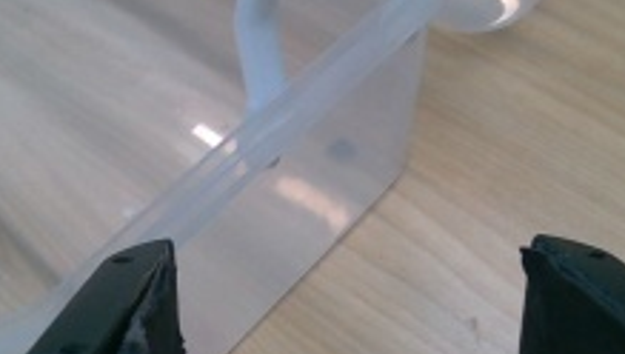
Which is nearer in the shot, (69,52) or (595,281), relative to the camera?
(595,281)

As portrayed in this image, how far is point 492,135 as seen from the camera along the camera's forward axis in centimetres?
27.2

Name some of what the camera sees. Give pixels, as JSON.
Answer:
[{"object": "clear plastic hinged box", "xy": [52, 109]}]

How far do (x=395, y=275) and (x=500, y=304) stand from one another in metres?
0.04

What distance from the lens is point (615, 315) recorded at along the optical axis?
7.6cm

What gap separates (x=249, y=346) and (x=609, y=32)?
0.741 ft

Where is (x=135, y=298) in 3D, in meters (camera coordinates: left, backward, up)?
(0.023, -0.080, -0.016)

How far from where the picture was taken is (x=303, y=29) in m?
0.31

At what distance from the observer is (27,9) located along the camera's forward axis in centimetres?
33.2

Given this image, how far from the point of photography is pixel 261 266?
208mm

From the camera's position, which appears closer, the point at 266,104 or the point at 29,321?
the point at 29,321

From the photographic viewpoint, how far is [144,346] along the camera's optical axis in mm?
78

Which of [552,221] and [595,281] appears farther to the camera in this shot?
[552,221]

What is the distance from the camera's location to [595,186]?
25.5 cm

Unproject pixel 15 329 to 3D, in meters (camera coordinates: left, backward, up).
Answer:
(0.056, -0.114, -0.029)

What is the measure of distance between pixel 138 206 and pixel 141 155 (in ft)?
0.09

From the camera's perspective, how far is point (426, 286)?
231 millimetres
